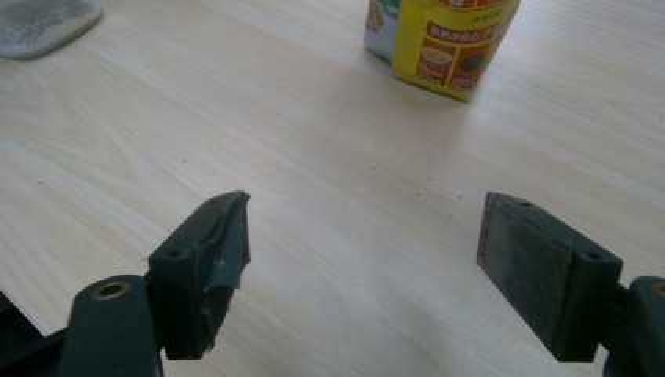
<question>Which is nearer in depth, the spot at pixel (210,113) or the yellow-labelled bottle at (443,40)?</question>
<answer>yellow-labelled bottle at (443,40)</answer>
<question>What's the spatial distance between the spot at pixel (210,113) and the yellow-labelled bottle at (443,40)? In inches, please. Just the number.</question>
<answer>4.9</answer>
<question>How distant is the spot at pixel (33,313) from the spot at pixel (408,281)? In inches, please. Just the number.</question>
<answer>5.7</answer>
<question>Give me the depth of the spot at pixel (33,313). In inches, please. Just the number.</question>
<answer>5.1</answer>
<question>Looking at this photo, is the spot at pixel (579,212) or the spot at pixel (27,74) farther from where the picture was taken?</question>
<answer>spot at pixel (27,74)</answer>
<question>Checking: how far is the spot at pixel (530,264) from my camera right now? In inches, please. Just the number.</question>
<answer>3.1</answer>
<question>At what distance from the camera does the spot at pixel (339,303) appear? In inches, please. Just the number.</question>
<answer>5.2</answer>
